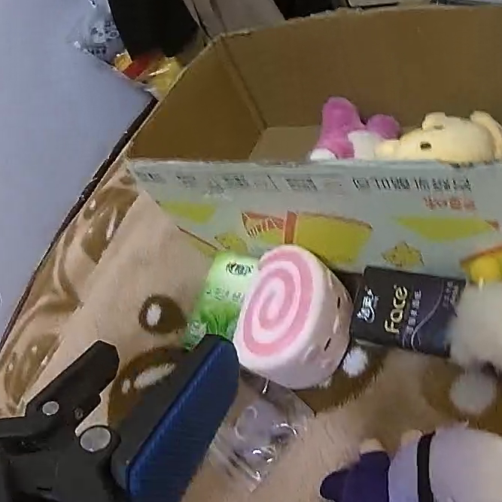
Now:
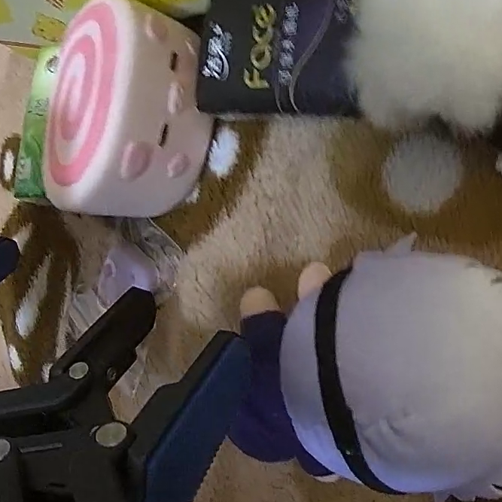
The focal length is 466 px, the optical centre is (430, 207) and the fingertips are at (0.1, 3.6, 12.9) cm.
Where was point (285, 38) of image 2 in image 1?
[412, 309]
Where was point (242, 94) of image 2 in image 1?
[380, 333]
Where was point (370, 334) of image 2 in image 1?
[445, 456]
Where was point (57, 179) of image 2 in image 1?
[251, 349]
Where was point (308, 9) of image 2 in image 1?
[426, 295]
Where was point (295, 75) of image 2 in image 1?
[416, 330]
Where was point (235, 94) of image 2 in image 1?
[375, 332]
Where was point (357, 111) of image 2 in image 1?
[448, 355]
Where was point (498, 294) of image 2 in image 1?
out of view
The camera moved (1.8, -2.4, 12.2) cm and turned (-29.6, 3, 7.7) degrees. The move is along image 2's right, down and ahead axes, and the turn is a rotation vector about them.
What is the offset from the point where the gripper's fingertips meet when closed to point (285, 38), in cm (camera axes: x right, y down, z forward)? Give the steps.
In image 1: (412, 309)
Lens distortion: too large to triangulate
Depth: about 12.8 cm
Right of the camera: about -4.3 cm
Down from the camera: about -5.0 cm
From the fingertips = (right, down, depth) - fingertips = (-4.3, -5.0, 12.8) - (0.1, 3.6, 12.9) = (-4.4, -8.6, -0.1) cm
Would the fingertips close on that exact spot? no
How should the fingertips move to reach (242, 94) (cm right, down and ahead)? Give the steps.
In image 1: (380, 333)
Lens distortion: too large to triangulate
Depth: about 13.3 cm
Right of the camera: about -5.8 cm
Down from the camera: about -3.5 cm
From the fingertips = (right, down, depth) - fingertips = (-5.8, -3.5, 13.3) - (0.1, 3.6, 12.9) = (-5.9, -7.1, 0.4) cm
Would the fingertips close on that exact spot? no
